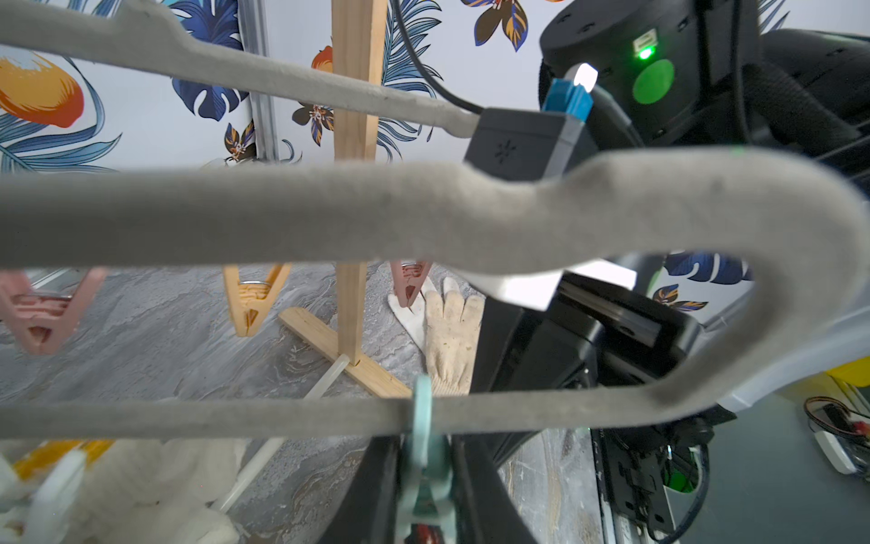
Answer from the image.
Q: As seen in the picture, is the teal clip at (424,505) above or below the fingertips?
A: below
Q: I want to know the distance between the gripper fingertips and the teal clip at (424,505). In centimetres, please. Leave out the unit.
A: 2
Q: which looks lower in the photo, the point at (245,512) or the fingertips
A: the point at (245,512)
